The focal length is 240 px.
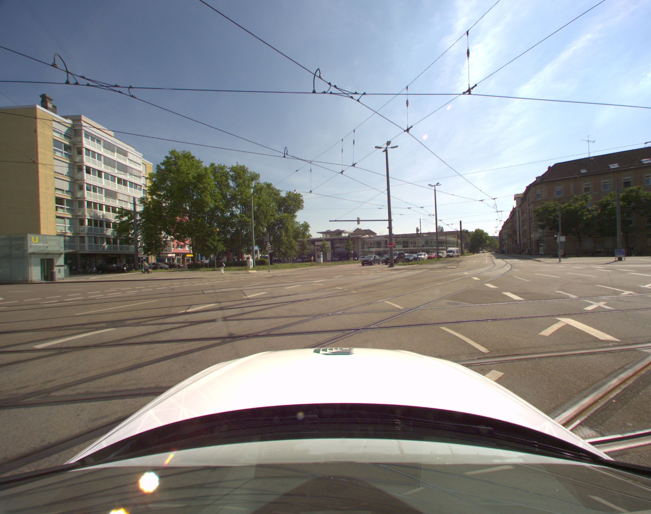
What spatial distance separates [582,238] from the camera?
4299 cm

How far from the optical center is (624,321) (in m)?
4.92

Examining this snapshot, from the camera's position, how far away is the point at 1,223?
33.0m

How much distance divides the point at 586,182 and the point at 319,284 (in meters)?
63.1

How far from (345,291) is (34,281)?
2874cm

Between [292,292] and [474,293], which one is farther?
[292,292]

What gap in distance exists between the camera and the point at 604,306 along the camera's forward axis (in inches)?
248

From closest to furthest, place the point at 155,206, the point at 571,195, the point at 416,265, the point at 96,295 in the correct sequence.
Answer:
the point at 96,295
the point at 416,265
the point at 155,206
the point at 571,195

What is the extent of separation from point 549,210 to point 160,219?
230 ft

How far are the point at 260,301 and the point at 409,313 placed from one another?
17.4 ft

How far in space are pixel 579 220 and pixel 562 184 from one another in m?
12.8

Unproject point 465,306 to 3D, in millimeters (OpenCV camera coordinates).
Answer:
(3847, 1421, 6950)

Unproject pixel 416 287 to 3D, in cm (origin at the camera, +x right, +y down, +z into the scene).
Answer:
(397, 144, 1123)

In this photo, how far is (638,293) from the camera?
795cm

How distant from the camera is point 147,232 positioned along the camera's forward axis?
118 ft

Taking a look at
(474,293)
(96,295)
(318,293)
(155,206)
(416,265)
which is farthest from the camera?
(155,206)

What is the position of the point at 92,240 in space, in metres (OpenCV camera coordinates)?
(-37.37, -2.28, 38.25)

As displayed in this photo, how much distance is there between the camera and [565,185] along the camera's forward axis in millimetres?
49061

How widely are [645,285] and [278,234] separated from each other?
46879mm

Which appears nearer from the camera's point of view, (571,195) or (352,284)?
(352,284)

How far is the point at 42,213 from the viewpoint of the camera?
108 ft

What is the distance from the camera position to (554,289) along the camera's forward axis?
912cm

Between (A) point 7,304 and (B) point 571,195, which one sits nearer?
(A) point 7,304
